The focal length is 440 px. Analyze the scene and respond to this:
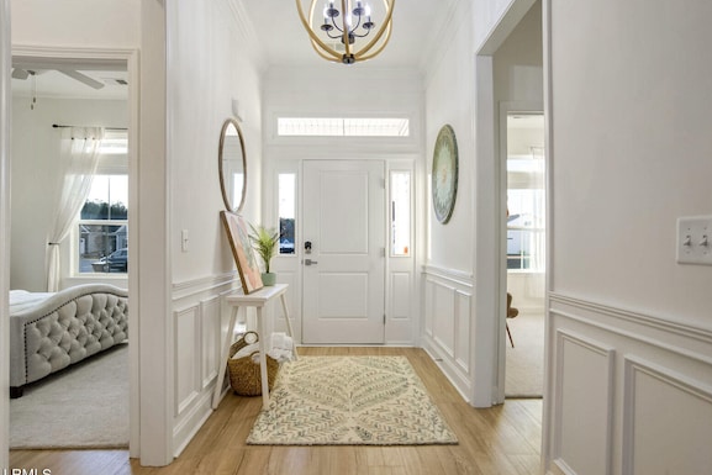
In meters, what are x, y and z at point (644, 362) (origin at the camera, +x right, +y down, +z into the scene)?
(0.85, 0.37, 1.31)

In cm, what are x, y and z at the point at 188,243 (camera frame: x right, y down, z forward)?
(-96, 3, 248)

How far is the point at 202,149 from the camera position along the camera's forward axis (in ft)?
9.13

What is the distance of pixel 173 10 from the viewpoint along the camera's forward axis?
227cm

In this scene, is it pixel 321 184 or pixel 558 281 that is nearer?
pixel 558 281

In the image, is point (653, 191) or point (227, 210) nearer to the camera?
point (653, 191)

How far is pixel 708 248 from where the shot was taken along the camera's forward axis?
108 centimetres

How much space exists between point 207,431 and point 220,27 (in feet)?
8.92

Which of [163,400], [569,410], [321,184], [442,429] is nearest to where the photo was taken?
[569,410]

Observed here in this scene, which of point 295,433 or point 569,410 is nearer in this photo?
point 569,410

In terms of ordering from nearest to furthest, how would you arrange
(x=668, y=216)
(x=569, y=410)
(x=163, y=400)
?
(x=668, y=216)
(x=569, y=410)
(x=163, y=400)

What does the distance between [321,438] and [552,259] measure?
5.10 feet

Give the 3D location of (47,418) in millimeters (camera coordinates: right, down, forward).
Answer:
(-1918, 1127, 2696)

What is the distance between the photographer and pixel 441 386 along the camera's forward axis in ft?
11.2

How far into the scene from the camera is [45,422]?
8.67 ft

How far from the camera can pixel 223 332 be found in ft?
10.5

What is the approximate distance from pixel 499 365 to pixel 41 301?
3521 millimetres

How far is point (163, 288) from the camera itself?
2.17 metres

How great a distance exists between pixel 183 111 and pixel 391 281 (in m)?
2.99

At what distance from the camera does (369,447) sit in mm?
2372

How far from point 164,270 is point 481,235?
6.49 ft

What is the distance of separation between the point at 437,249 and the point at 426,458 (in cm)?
223

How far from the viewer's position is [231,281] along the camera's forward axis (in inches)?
132
